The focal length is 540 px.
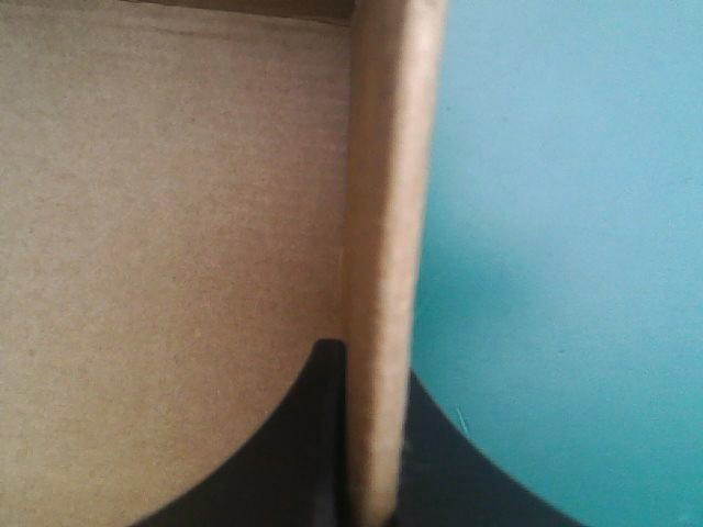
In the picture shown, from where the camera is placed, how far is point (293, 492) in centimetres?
6.6

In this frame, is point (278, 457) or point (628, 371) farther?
point (628, 371)

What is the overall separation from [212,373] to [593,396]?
0.361 feet

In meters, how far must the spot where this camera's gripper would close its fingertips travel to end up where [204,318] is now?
0.054

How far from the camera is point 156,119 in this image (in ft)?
0.469

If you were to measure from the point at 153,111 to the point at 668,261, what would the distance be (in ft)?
0.474

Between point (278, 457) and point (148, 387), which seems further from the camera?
point (148, 387)

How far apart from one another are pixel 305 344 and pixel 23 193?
0.087 meters

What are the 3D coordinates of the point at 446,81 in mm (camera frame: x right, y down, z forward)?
(26, -42, 144)

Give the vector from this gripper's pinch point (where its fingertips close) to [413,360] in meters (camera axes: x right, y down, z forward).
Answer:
(0.017, 0.003, 0.035)

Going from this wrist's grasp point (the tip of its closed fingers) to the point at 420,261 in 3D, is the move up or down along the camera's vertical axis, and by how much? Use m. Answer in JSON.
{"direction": "up", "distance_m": 0.025}

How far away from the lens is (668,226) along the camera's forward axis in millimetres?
149

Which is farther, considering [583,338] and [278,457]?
[583,338]

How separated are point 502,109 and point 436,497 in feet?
0.353

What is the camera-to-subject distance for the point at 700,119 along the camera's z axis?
0.471ft

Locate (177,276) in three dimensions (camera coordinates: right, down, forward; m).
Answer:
(-0.048, 0.011, 0.151)

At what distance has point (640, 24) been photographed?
0.140 m

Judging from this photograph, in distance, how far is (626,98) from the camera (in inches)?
5.65

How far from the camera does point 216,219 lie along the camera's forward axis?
0.148 m

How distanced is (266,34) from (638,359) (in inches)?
5.34

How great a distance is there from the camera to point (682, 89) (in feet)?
0.468

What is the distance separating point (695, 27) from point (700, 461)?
122 mm

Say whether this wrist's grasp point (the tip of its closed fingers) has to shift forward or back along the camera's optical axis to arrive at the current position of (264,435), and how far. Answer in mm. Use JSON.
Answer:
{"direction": "back", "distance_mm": 41}

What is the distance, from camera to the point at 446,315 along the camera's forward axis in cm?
15.5

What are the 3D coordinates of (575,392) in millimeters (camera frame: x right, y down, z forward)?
(65, 45, 158)
